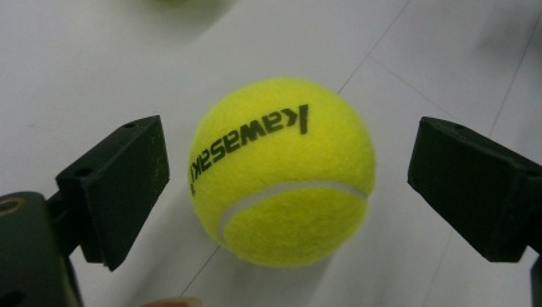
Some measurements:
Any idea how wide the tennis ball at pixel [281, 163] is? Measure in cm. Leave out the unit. 5.9
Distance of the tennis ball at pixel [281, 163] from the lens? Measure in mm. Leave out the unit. 73
